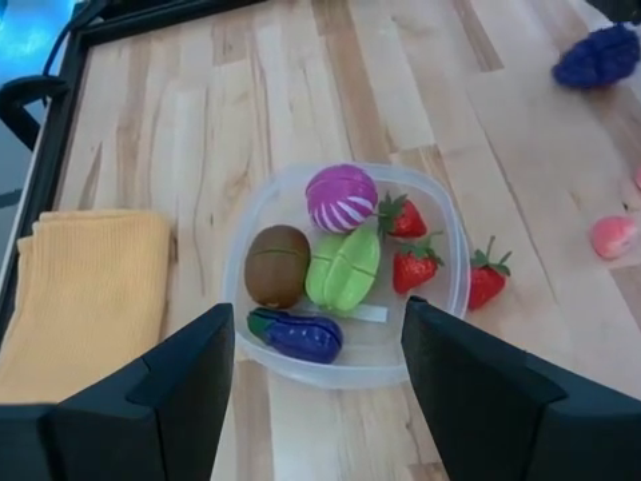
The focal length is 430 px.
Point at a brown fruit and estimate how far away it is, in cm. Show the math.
Pixel: (278, 253)
Endpoints: (268, 307), (283, 225)
Span in the image = sqrt((283 - 268)^2 + (307 - 225)^2) = 83 px
Real span ≈ 6.4 cm
Distance = focal length * real span / span in the image = 430 * 6.4 / 83 = 33.2 cm
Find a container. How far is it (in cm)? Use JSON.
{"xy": [375, 325], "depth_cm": 32.9}
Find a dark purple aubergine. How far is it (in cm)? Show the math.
Pixel: (305, 336)
Endpoints: (248, 327), (342, 343)
Span in the image = sqrt((342 - 248)^2 + (343 - 327)^2) = 95 px
Real span ≈ 7.2 cm
Distance = focal length * real span / span in the image = 430 * 7.2 / 95 = 32.6 cm
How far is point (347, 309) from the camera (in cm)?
30.9
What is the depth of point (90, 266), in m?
0.382
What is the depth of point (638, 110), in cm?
37.6
